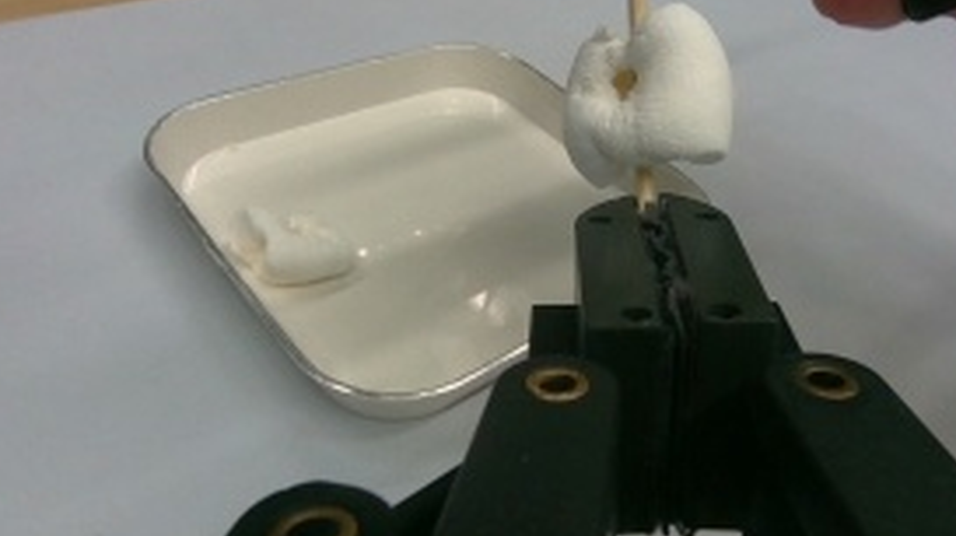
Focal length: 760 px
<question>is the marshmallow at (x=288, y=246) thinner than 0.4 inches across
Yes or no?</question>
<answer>no</answer>
